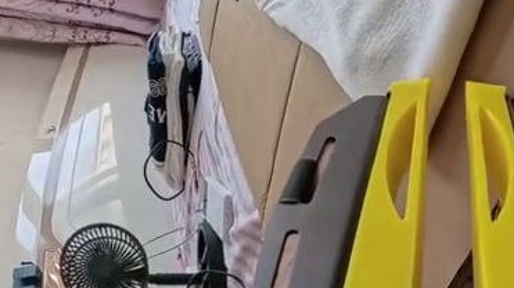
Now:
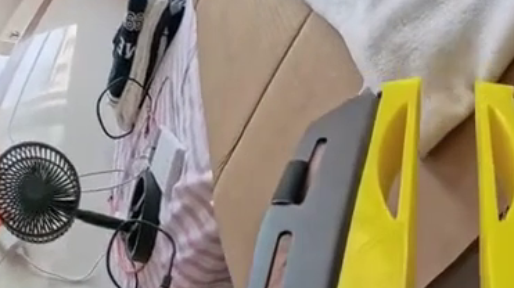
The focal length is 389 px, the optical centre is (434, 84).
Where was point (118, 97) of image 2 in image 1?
[162, 160]
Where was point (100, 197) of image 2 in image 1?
[169, 257]
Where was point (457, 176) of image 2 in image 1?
[448, 169]
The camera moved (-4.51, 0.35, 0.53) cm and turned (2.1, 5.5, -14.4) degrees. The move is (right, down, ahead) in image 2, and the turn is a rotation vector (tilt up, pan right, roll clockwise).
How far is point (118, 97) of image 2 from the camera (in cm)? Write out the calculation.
Same point in image 1: (162, 160)
Lens distortion: too large to triangulate
Depth ≈ 102.1 cm
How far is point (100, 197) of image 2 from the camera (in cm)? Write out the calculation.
Same point in image 1: (169, 257)
Lens distortion: too large to triangulate
Depth ≈ 98.3 cm
